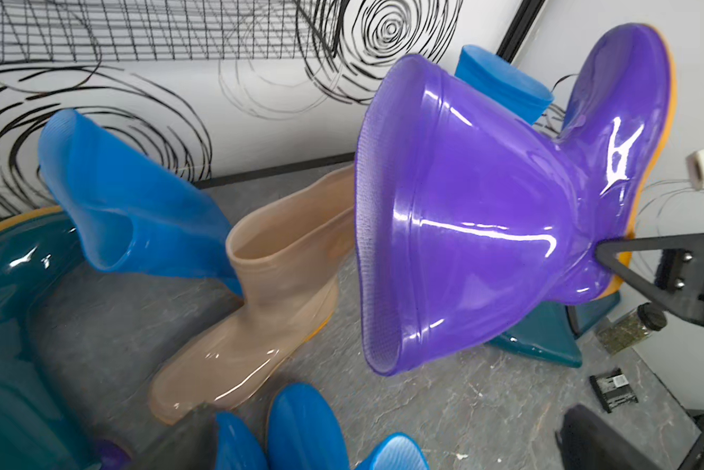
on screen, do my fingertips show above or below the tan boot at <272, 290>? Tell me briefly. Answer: In the photo, the fingertips are below the tan boot at <272, 290>.
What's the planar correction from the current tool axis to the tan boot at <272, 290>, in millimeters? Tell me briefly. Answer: Move the gripper 103 millimeters left and 104 millimeters down.
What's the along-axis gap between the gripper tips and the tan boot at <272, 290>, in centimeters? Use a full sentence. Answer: The gripper's remaining advance to be level with the tan boot at <272, 290> is 18.4 centimeters.
